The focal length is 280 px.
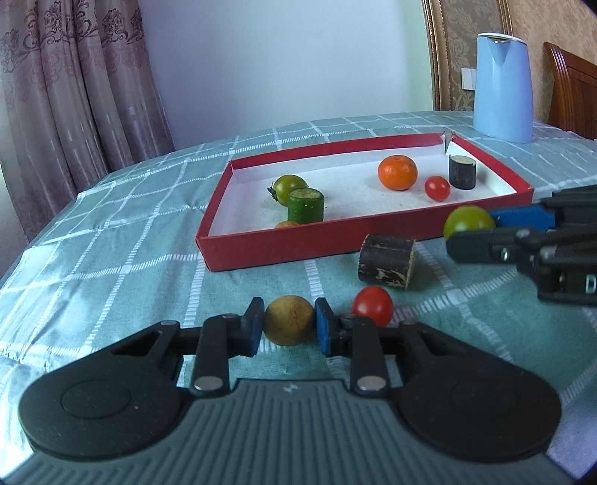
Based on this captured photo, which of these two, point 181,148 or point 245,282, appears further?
point 181,148

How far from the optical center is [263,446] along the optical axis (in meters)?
0.042

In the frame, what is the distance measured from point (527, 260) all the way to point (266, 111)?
121.6cm

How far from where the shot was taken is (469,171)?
259 millimetres

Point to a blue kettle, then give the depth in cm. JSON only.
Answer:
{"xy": [502, 88], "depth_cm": 38.1}

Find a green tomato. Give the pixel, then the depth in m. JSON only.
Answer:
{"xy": [289, 185], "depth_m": 0.272}

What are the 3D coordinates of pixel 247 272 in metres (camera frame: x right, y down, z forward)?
(-0.034, 0.028, 0.219)

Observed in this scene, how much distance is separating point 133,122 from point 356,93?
3.249 ft

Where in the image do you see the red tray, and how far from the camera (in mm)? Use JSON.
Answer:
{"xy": [299, 244], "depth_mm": 210}

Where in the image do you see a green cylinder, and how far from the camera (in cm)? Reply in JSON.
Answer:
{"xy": [305, 205], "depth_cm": 24.0}

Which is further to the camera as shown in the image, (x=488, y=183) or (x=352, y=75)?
(x=352, y=75)

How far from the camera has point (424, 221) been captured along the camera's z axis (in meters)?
0.199

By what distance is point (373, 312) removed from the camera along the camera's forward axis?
0.145 metres

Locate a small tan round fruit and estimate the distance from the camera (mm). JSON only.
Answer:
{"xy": [289, 320], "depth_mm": 136}

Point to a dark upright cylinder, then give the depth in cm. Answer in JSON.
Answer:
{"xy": [463, 171], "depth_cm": 26.1}

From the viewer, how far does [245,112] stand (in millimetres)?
1161

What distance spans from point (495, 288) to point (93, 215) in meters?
0.545

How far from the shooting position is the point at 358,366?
68 millimetres

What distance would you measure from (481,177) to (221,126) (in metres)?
1.170

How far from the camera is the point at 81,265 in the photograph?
10.42 inches

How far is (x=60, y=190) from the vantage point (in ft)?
2.256

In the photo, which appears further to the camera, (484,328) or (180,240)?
(180,240)

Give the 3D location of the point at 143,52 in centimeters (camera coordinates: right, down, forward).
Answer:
(-70.9, -89.0, 98.5)
